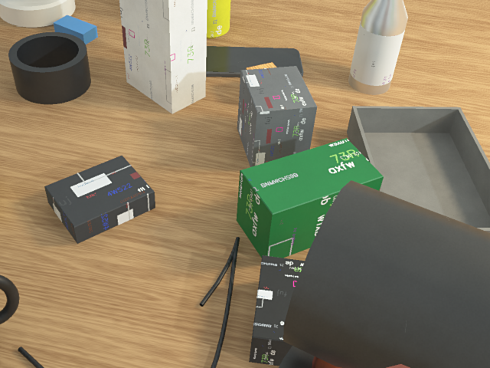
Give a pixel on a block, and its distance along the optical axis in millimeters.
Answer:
(76, 28), 871 millimeters

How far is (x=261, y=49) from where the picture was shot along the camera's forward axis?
0.88 metres

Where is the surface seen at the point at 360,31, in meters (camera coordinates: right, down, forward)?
(0.149, -0.198, 0.785)

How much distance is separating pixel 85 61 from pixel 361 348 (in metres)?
0.62

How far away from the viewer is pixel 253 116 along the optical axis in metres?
0.66

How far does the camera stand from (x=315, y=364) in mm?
288

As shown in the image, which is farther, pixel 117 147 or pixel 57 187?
pixel 117 147

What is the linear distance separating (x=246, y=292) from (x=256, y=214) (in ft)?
0.24

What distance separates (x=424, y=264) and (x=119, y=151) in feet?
1.71

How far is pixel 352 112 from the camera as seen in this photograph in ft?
2.41

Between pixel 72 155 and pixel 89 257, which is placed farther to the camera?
pixel 72 155

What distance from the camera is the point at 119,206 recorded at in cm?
61.0

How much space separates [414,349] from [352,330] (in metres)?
0.03

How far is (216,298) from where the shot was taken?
22.33 inches

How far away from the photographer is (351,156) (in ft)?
2.02

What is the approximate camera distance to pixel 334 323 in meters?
0.25

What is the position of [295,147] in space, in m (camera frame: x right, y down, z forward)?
(0.058, -0.041, 0.687)

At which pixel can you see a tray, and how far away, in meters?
(426, 159), 0.728 meters

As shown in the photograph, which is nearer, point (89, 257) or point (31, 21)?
point (89, 257)
